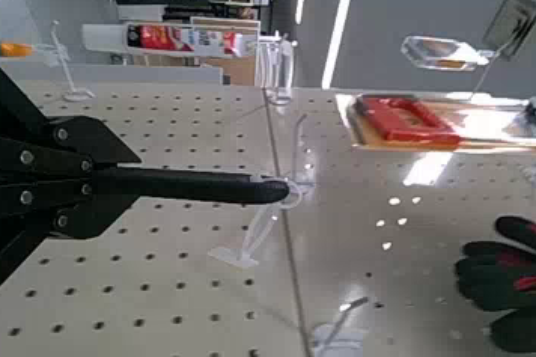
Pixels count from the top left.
Prompt: What's the actual width across the wrench? A rough figure will do.
Response: About 10 millimeters.

Prompt: From this vantage point, how far off is the wrench? A rough figure will do.
Response: Around 112 millimeters.

Prompt: How long is the wrench please? A rough figure will do.
Response: Around 70 millimeters, longest side.

Prompt: What's the z-distance of the red-and-black glove from the camera? A rough figure will do.
Response: 216 millimeters or so.

